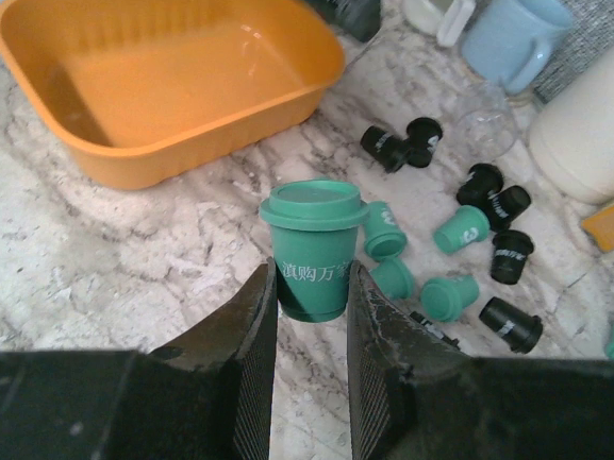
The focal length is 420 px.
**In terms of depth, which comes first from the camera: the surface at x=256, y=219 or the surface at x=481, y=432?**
The surface at x=481, y=432 is in front.

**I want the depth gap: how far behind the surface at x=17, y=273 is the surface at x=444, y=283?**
I'd say 4.9 cm.

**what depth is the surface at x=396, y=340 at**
Maybe 8.1 cm.

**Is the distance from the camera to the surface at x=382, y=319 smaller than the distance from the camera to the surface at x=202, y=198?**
Yes.

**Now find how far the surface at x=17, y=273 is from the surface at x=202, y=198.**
About 13.3 cm, straight-line.

